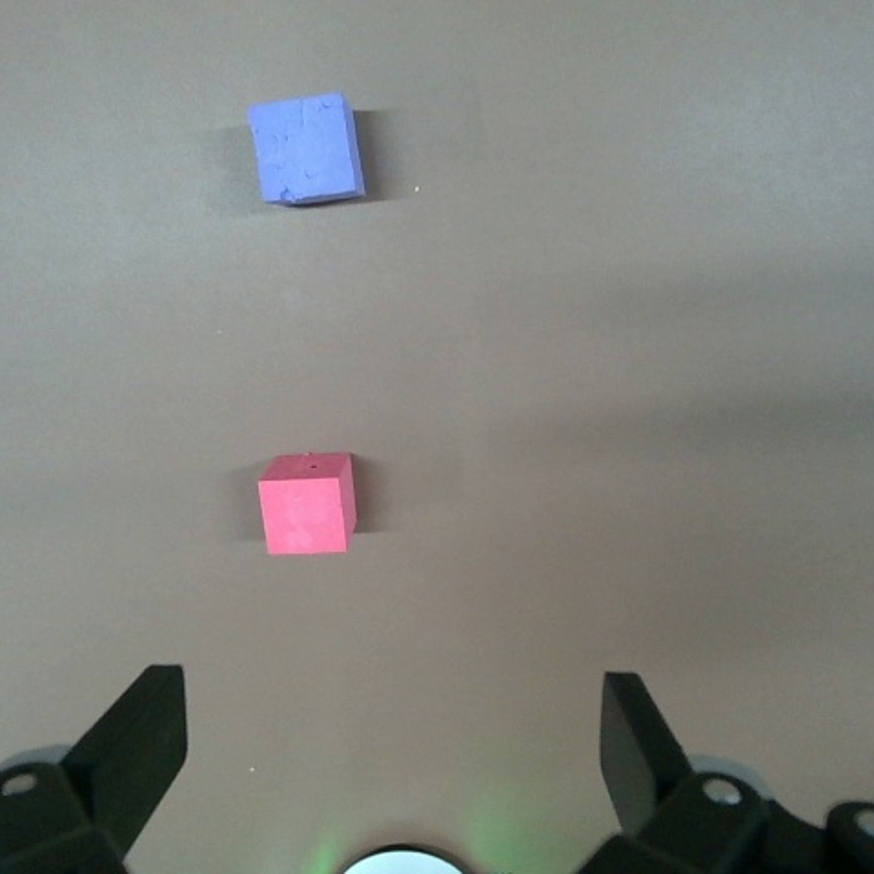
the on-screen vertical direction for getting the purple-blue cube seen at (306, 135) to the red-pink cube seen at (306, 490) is down
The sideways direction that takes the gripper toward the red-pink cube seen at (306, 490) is left.
